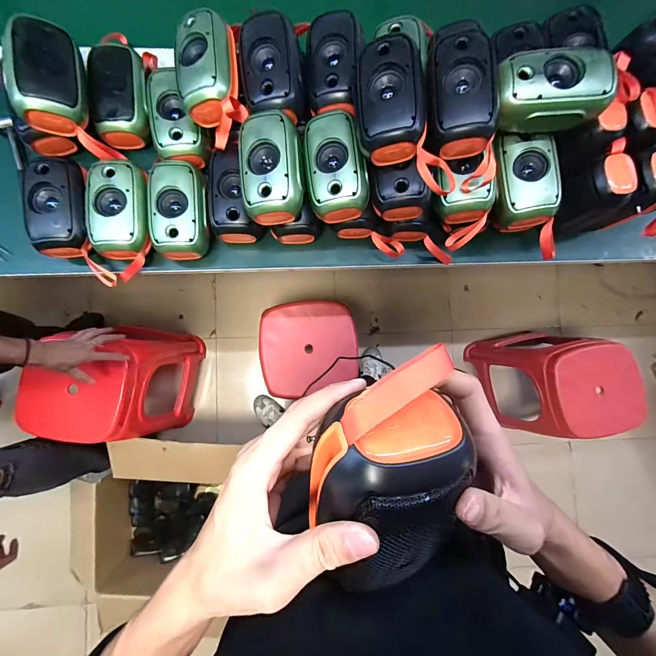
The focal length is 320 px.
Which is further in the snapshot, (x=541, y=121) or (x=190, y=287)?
(x=190, y=287)

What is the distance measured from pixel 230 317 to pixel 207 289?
0.484 feet

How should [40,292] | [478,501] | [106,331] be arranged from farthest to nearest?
[40,292] > [106,331] > [478,501]

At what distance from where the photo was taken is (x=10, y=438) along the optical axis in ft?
4.174

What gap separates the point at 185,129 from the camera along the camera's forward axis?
552 mm

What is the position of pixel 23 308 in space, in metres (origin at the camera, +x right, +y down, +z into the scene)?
(-1.150, -0.072, 1.220)

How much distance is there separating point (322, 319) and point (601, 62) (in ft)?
2.370

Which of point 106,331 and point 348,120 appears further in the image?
point 106,331

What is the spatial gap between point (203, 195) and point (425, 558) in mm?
586

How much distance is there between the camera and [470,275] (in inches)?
58.48

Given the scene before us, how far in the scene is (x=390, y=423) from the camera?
6.93 inches

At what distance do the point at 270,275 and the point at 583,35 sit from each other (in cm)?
109.9

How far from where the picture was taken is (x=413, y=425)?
17.6 centimetres

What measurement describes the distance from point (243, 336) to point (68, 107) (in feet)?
3.153

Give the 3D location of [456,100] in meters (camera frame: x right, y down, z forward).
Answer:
(0.179, -0.317, 0.450)

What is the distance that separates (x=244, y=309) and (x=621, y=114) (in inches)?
47.77

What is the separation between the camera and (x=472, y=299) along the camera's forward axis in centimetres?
152.4

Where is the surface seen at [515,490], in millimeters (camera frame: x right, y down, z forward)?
(117, 102, 202)

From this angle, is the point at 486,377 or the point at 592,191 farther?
the point at 486,377

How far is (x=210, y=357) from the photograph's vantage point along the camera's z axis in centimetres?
134.4

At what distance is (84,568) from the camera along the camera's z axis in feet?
3.410

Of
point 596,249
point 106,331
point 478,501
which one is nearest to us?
point 478,501

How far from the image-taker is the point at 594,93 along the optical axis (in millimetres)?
439
